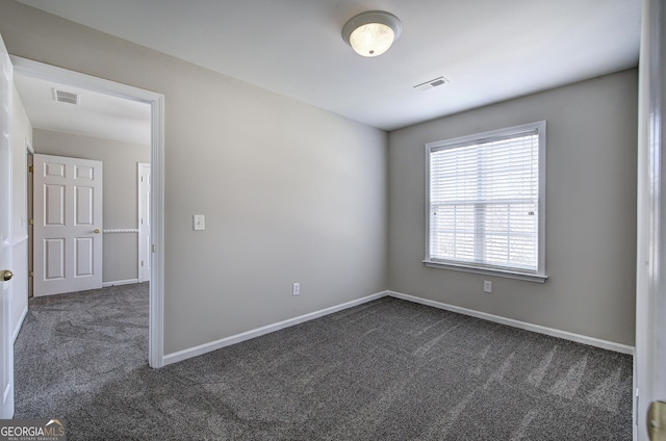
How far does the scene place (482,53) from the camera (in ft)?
7.81

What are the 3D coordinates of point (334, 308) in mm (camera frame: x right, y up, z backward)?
(20, -1103, -3770)

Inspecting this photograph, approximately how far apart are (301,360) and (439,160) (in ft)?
9.61

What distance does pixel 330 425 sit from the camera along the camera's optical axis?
1764mm

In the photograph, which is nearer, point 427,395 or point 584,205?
point 427,395

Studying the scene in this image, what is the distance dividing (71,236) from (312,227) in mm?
4030

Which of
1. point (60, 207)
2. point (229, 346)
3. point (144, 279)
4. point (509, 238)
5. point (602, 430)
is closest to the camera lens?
point (602, 430)

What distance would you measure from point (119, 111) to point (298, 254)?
2937 millimetres

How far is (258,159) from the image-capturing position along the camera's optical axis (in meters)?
3.03

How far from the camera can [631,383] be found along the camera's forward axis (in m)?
2.18

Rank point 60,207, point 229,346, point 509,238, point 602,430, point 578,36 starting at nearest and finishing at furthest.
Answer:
point 602,430 < point 578,36 < point 229,346 < point 509,238 < point 60,207

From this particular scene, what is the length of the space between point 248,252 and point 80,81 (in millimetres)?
1800

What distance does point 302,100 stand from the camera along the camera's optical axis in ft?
11.0

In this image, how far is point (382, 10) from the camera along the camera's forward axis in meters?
1.91

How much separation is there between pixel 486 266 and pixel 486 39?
238 cm

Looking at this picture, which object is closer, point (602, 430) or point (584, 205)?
point (602, 430)

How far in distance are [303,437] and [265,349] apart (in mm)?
1144

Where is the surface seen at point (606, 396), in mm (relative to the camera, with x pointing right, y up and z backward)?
(1847, -1193, -2031)

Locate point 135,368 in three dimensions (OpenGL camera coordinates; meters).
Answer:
(-1.56, -1.17, -2.38)

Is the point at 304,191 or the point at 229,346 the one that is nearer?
the point at 229,346

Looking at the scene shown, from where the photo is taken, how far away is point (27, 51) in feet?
6.17

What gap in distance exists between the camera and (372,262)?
14.1 ft

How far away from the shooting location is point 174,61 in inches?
97.6
